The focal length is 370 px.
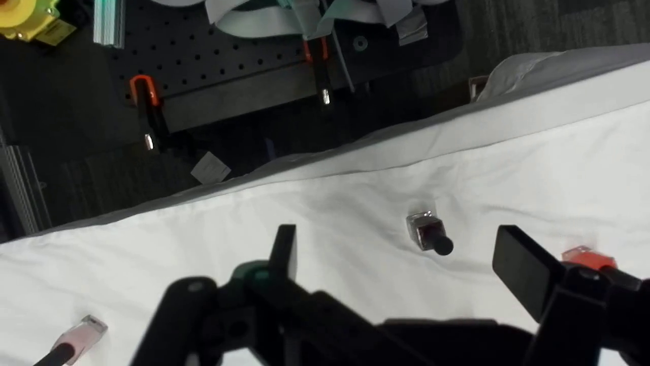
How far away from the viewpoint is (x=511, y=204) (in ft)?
1.311

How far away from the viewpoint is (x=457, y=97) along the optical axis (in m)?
1.218

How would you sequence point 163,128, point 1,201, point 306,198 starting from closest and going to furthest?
point 306,198
point 163,128
point 1,201

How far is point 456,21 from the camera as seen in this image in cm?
47.2

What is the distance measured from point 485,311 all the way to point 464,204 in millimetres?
124

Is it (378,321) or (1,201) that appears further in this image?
(1,201)

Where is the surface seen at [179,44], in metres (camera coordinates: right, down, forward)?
(-0.185, -0.176, 0.466)

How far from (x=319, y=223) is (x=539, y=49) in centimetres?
116.9

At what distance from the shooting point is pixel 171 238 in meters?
0.402

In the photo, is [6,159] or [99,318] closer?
[99,318]

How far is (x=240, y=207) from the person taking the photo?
0.400m

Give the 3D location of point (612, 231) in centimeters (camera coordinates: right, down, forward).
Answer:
(30.8, 4.9, 40.3)

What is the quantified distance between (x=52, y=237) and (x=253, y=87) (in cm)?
28.1

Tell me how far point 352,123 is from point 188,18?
2.644 ft

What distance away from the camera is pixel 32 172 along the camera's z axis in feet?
4.103

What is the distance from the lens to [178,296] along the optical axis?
4.03 inches

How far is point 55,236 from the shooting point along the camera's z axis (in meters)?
0.400

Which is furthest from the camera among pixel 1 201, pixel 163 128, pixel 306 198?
pixel 1 201

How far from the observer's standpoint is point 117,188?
1257 millimetres

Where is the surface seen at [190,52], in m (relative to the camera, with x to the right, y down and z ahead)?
(-0.171, -0.167, 0.467)

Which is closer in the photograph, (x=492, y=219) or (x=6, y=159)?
(x=492, y=219)

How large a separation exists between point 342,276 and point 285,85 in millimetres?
248

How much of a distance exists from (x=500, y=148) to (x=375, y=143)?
132 mm
